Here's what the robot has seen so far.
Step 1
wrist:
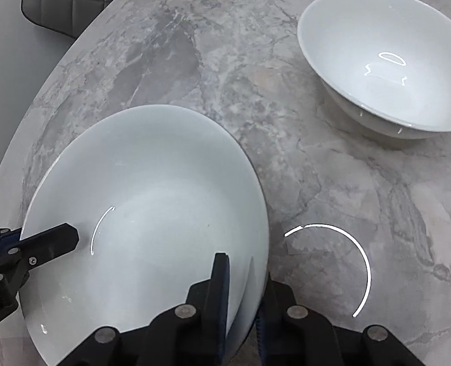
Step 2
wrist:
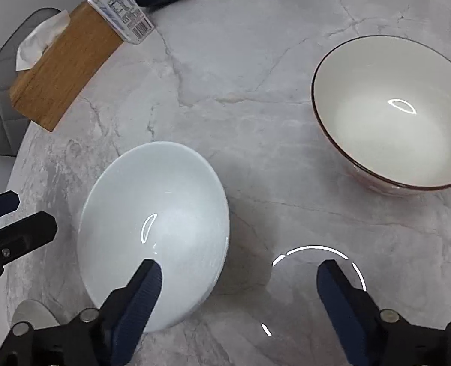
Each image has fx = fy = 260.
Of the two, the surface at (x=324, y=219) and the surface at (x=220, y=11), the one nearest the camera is the surface at (x=324, y=219).
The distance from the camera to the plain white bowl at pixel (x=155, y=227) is 19.7 cm.
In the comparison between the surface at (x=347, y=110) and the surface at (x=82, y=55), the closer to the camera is the surface at (x=347, y=110).
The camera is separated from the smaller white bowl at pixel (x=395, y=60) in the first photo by 14.6 cm.
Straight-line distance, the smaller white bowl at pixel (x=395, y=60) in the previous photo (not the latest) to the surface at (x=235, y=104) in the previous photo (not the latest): 12.7 cm.
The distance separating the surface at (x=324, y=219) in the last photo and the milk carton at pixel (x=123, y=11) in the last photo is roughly 37.0 cm.
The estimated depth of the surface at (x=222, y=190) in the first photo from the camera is 13.9 cm.
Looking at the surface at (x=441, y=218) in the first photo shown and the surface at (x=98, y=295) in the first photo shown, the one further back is the surface at (x=98, y=295) in the first photo shown.
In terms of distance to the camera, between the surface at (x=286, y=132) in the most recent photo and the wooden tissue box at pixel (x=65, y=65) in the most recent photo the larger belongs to the wooden tissue box at pixel (x=65, y=65) in the most recent photo.
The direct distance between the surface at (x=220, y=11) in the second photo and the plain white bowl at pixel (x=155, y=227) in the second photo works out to 29.9 cm.
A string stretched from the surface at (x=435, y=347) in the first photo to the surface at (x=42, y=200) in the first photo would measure 27.3 cm.
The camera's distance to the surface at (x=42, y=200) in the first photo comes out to 14.7 cm.
